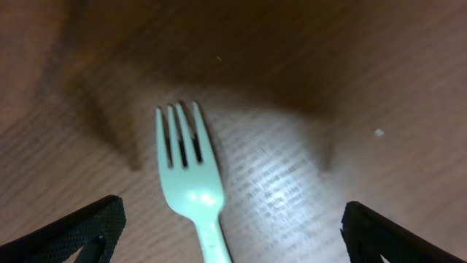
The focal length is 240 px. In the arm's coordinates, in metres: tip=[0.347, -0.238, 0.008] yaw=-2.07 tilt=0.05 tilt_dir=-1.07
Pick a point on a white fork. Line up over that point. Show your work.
White fork: at (190, 182)
Spot straight below the gripper: (230, 186)
Error right in the picture: about -0.017 m
Error up in the picture: about 0.010 m
Picture right, in the arm's axes = (cos(yaw), sin(yaw)) = (cos(-2.07), sin(-2.07)) = (-0.479, -0.878)
Picture up, in the arm's axes = (-sin(yaw), cos(yaw)) = (0.878, -0.479)
Move = error right * picture right + error up * picture up = -0.017 * (-0.479, -0.878) + 0.010 * (0.878, -0.479) = (0.017, 0.010) m
Goal = tip + move = (0.347, -0.238) + (0.017, 0.010) = (0.364, -0.228) m
Distance to move = sqrt(0.017^2 + 0.010^2) = 0.01972 m
Already lined up (within 0.02 m)? 0.01972 < 0.02, so yes
